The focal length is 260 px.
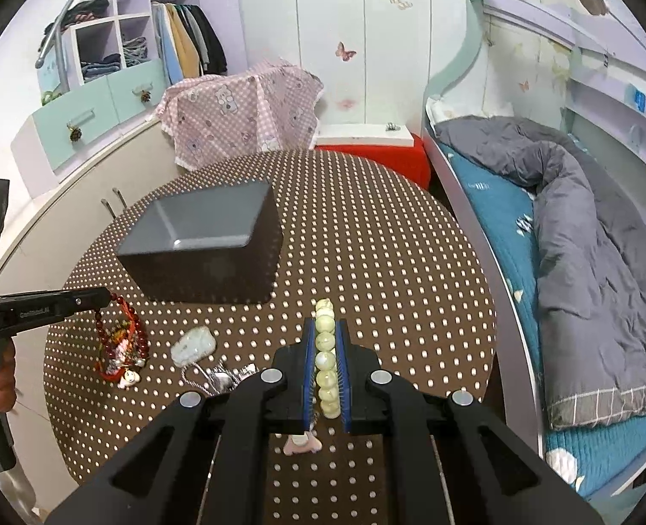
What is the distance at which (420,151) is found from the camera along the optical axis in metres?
1.265

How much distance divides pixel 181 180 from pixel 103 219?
1.735 ft

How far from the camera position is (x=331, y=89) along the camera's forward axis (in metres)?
1.372

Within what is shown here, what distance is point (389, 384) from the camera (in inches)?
2.75

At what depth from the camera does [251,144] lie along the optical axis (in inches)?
37.70

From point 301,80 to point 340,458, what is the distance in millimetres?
1451

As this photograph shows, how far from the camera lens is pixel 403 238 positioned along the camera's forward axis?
265 mm

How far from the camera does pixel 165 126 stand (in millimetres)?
865

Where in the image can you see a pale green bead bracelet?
[325, 358]

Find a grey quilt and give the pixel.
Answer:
(588, 260)

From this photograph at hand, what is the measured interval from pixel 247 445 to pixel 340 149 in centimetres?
146.1

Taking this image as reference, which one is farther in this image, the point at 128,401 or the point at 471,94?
the point at 471,94

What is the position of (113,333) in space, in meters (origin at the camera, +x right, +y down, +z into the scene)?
(-0.216, 0.073, 0.202)

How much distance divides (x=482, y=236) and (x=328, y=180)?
2.030 feet

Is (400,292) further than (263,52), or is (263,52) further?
(263,52)

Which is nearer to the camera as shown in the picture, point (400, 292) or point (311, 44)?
point (400, 292)

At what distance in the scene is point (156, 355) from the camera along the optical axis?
0.615ft

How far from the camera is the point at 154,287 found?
213mm

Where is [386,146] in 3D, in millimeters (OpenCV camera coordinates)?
(343, -621, 1292)
